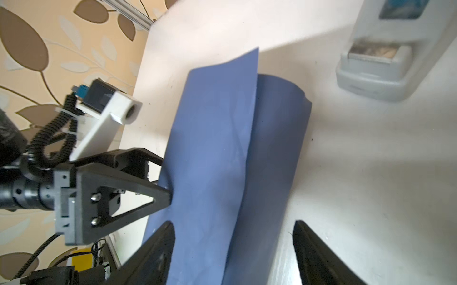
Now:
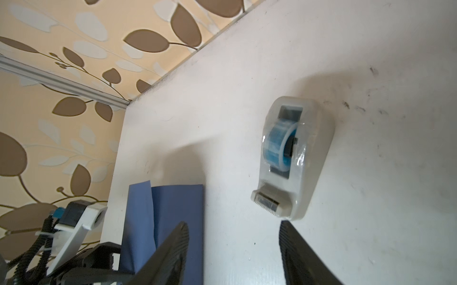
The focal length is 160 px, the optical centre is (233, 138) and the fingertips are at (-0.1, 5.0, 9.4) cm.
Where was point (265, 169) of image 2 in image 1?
[367, 20]
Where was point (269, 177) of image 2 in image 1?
[375, 29]
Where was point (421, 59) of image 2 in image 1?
out of view
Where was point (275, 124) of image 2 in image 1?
out of view
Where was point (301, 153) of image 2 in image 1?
out of view
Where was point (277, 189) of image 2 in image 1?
[390, 42]
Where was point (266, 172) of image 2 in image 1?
[370, 22]
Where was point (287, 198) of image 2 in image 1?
[413, 45]
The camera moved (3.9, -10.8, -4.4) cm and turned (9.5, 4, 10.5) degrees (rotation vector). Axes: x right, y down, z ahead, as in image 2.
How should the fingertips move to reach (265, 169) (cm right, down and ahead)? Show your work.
In image 1: (367, 20)
Lens distortion: small
With the camera's turn undone = (367, 20) rotated by (-9.5, -4, -10.5) degrees = (319, 43)
Disparity in y = 43 − 169 = -126 px
Pixels from centre = 43 − 138 = -95 px
Depth = (focal length × move down − pixels from centre × move ahead) / disparity = (160 × (-10.8) − (-95) × (-4.4)) / (-126) = (-1728 − 418) / (-126) = -2146 / (-126) = 17.0 cm
Right of the camera ≈ 3.3 cm
Down from the camera ≈ 3.1 cm
Offset = (right, down, depth) − fingertips = (3.3, 3.1, 17.0) − (-0.1, 5.0, 9.4) = (3.4, -1.9, 7.6) cm
Between the fingers? no
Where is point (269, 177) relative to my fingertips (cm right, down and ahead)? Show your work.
In image 1: (375, 29)
Lens distortion: small
With the camera's turn undone = (375, 29) rotated by (-9.5, -4, -10.5) degrees = (328, 49)
Disparity in y = 49 − 177 = -128 px
Pixels from centre = 49 − 138 = -89 px
Depth = (focal length × move down − pixels from centre × move ahead) / disparity = (160 × (-10.8) − (-89) × (-4.4)) / (-128) = (-1728 − 391.6) / (-128) = -2119.6 / (-128) = 16.6 cm
Right of the camera ≈ 3.7 cm
Down from the camera ≈ 3.8 cm
Offset = (right, down, depth) − fingertips = (3.7, 3.8, 16.6) − (-0.1, 5.0, 9.4) = (3.8, -1.2, 7.2) cm
Between the fingers? no
